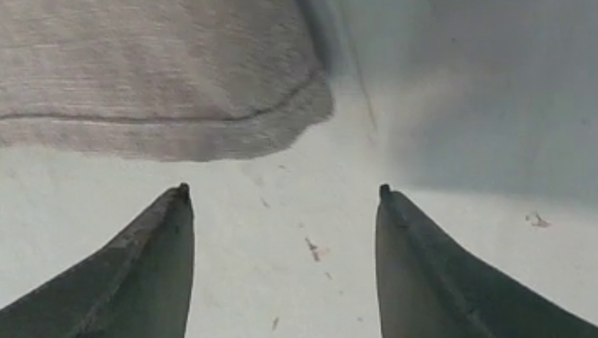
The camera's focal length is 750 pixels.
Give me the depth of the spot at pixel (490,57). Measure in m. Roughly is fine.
The depth is 0.13 metres.
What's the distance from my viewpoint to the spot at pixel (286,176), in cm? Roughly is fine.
I'd estimate 17 centimetres.
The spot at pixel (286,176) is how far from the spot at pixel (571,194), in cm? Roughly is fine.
About 6 centimetres apart.
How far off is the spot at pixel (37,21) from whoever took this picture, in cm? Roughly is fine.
Roughly 18 centimetres from the viewpoint.
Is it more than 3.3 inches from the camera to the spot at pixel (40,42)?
Yes.
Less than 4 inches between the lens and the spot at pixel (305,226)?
No.
